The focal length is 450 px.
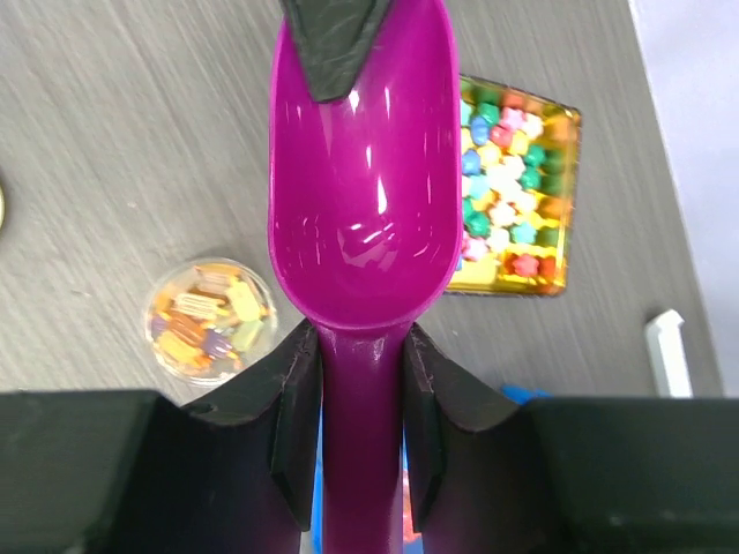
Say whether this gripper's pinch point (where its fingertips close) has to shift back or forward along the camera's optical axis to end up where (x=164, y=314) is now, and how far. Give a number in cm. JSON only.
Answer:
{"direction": "forward", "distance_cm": 16.2}

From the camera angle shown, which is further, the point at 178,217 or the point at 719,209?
the point at 719,209

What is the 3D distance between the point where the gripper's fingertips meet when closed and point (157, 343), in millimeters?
225

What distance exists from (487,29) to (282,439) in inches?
17.32

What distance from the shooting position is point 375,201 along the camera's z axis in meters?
0.142

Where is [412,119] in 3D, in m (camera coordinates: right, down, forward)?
(0.012, -0.047, 0.134)

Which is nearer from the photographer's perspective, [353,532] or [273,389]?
[273,389]

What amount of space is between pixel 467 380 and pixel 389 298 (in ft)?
0.133

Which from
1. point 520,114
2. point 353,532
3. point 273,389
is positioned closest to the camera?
point 273,389

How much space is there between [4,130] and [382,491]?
32.6 centimetres

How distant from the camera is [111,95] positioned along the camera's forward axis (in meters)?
0.308

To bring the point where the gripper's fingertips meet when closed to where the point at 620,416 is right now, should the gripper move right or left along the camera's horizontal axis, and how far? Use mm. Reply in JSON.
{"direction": "right", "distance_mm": 22}

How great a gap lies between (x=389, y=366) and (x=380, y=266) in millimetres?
30

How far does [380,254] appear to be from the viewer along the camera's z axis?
0.455 feet

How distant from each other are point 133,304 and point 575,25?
480 millimetres

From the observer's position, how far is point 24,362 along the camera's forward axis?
302 mm

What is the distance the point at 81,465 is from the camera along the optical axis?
3.1 cm

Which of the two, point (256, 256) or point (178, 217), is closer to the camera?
point (178, 217)

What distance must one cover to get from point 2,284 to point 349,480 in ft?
0.960

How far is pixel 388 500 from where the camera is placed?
131mm

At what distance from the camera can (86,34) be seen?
0.984 feet

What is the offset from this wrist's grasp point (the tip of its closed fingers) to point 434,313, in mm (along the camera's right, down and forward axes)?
(61, 16, 265)

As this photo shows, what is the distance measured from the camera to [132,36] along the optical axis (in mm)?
310

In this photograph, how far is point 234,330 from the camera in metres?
0.332

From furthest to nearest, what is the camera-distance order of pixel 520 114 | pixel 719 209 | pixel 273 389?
1. pixel 719 209
2. pixel 520 114
3. pixel 273 389

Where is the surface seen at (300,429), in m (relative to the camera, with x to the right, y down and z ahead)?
(-0.014, 0.029, 0.087)

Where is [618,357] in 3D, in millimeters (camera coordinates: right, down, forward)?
(278, 91, 504)
